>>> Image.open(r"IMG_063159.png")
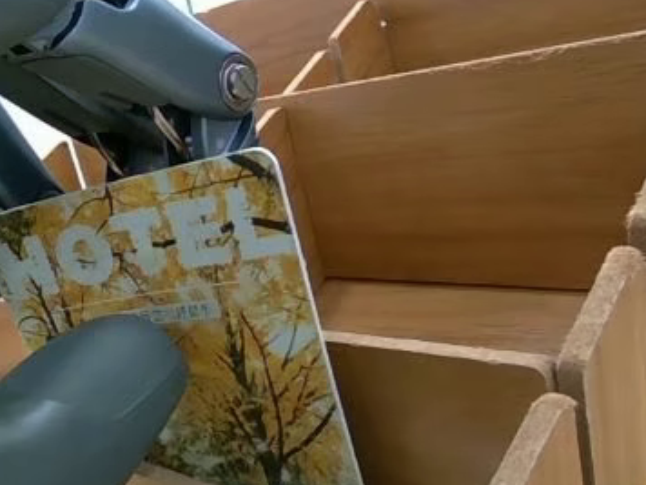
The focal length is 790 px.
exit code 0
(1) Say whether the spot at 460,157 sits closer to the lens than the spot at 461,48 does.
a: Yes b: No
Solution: a
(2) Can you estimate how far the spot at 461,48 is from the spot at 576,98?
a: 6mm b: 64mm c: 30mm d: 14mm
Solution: b
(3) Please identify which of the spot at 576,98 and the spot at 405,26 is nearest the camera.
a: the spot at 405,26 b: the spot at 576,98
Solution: b
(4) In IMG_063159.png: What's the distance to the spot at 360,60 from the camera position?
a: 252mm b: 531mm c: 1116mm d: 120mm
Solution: a
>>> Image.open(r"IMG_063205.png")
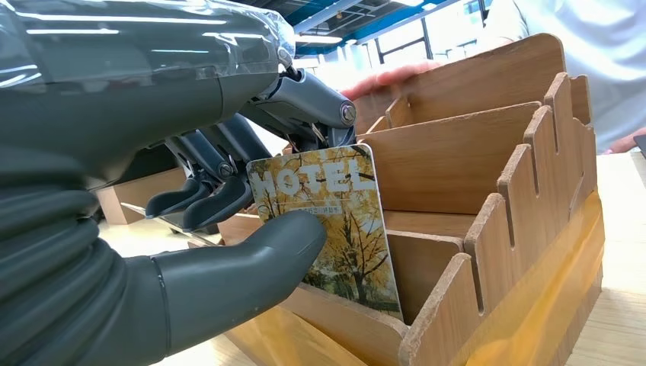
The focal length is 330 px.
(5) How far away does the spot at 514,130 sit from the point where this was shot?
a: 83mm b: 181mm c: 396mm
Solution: b
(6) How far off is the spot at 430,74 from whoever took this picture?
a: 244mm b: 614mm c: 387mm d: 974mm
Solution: a
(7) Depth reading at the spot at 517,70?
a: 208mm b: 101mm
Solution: a
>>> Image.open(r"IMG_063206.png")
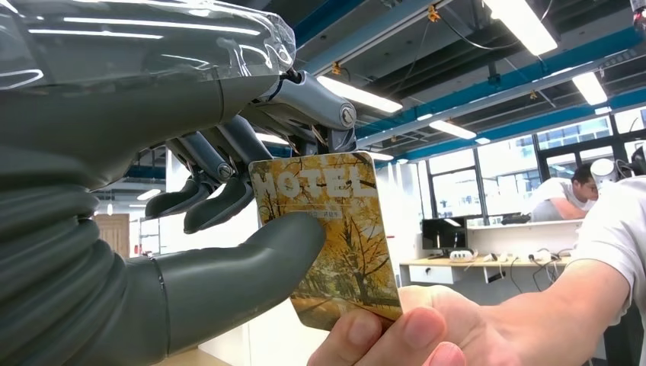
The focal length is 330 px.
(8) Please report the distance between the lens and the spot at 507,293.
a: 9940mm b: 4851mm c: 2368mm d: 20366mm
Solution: c
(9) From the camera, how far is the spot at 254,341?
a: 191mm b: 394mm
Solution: b
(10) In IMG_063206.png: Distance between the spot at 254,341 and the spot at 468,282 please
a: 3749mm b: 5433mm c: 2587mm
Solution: c
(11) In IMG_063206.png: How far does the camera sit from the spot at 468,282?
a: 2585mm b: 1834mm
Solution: a
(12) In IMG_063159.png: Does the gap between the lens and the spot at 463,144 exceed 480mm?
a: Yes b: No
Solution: b
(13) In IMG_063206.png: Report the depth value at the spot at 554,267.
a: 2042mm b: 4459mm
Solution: a
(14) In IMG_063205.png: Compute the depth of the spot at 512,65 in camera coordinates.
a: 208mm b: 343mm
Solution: a
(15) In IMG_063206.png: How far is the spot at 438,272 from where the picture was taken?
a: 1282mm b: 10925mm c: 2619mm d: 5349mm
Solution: c
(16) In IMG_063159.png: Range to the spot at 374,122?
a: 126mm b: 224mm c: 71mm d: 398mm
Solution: b
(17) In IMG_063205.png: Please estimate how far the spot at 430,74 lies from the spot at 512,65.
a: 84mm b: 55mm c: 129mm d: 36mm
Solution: b
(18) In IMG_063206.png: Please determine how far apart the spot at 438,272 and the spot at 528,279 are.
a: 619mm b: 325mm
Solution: a
